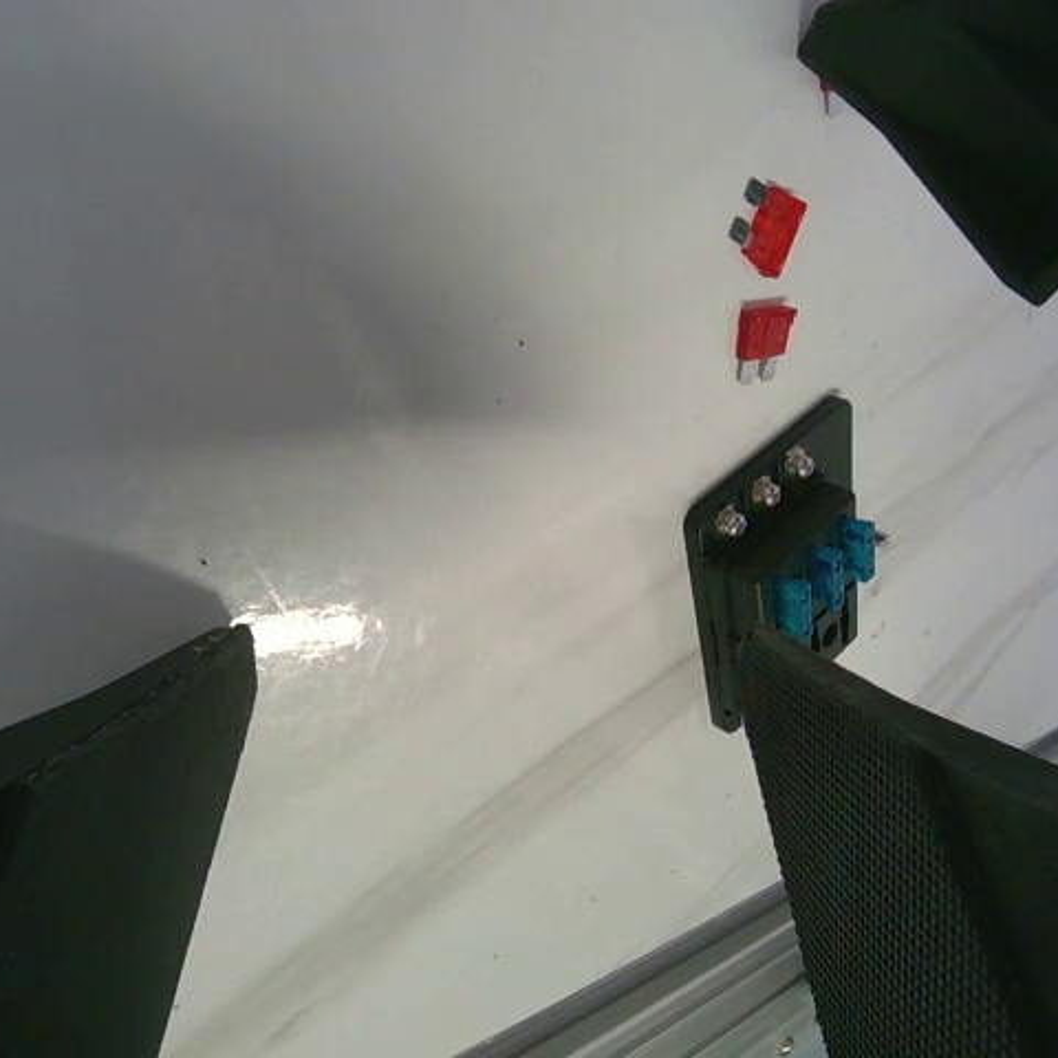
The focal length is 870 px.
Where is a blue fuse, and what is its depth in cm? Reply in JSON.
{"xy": [858, 534], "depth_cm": 23.4}
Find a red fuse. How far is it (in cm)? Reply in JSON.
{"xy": [765, 325], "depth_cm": 21.4}
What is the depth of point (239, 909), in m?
0.17
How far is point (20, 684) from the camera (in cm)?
13.1
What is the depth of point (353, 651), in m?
0.17
